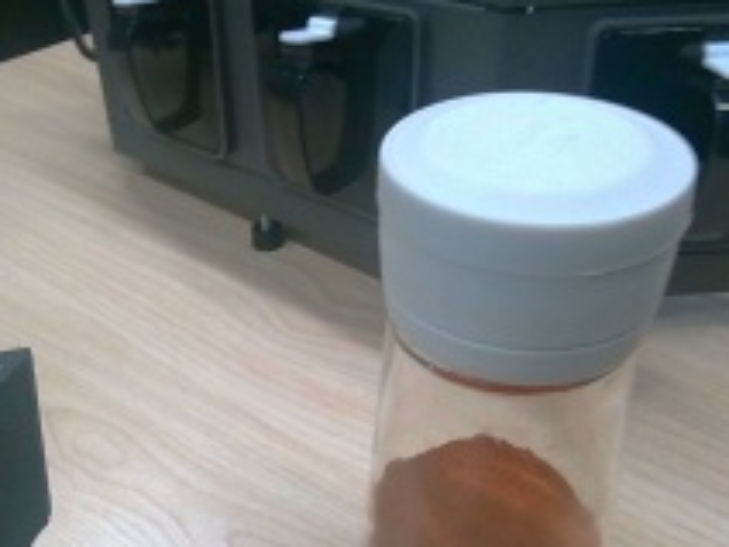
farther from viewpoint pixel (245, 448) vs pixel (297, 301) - Pixel (297, 301).
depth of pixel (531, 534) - 16.4 centimetres.
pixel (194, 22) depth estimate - 34.2 centimetres.
